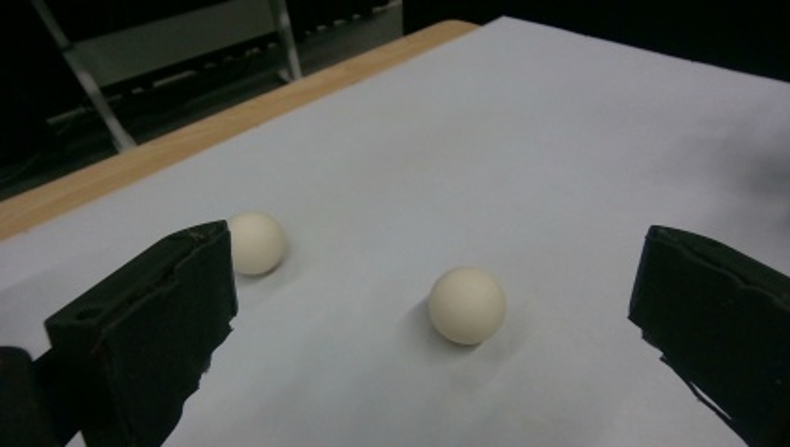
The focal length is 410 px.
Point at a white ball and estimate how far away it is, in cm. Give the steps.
Position in the image: (468, 304)
Edge pixels: (429, 305), (505, 305)
Size in pixels = 505 - 429 = 76 px
True size ≈ 3.8 cm
Distance = focal length · true size / size in pixels = 410 · 3.8 / 76 = 20.5 cm
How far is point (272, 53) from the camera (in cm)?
210.9
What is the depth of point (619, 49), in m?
0.476
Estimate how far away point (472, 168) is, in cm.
32.9
